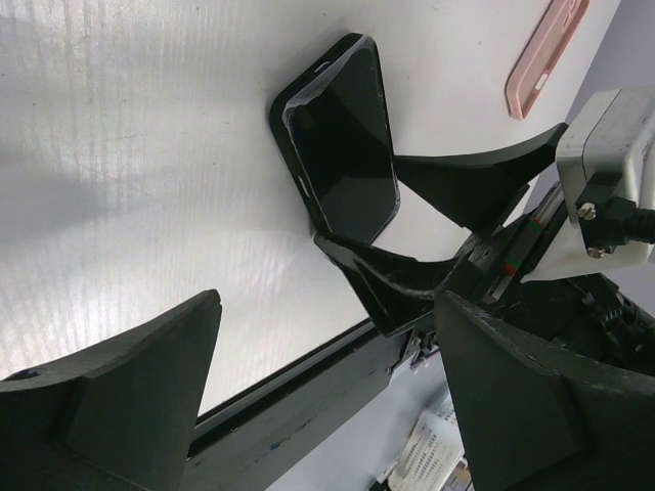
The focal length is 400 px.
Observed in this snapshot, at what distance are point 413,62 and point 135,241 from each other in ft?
0.670

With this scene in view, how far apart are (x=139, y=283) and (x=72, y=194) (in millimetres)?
53

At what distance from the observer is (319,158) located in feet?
0.716

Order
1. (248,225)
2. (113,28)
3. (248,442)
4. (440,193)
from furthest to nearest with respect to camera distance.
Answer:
(248,442)
(440,193)
(248,225)
(113,28)

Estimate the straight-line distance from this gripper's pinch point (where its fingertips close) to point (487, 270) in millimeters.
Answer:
78

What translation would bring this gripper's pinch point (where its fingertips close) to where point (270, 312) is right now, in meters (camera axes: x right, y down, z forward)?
(-0.039, 0.024, 0.122)

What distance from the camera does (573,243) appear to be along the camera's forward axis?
169mm

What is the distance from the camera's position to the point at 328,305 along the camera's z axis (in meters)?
0.328

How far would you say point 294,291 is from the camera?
11.06 inches

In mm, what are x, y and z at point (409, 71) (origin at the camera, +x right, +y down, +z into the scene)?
(52, -119, 262)

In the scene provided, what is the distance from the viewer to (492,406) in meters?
0.096

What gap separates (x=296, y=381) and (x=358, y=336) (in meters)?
0.090

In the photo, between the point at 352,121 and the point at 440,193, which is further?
the point at 440,193

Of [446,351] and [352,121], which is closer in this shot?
[446,351]

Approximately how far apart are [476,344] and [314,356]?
0.263 m

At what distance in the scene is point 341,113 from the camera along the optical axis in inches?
8.43

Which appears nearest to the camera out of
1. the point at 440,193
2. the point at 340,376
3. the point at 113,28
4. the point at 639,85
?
the point at 113,28

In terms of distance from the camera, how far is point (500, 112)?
41.7 centimetres

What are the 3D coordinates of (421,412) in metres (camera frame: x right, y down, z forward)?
(0.193, 0.345, 0.856)

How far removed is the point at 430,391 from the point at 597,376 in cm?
81.6

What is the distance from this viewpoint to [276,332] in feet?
0.950

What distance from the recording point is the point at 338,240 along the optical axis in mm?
245

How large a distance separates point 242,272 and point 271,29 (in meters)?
0.126

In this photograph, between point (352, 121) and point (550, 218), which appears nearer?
point (550, 218)

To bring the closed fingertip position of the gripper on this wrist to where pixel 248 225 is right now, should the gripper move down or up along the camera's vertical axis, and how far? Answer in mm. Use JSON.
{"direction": "up", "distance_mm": 31}

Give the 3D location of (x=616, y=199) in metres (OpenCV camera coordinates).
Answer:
(0.094, -0.017, 0.131)

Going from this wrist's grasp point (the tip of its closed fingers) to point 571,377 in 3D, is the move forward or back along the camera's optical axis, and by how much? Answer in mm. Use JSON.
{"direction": "back", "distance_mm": 81}
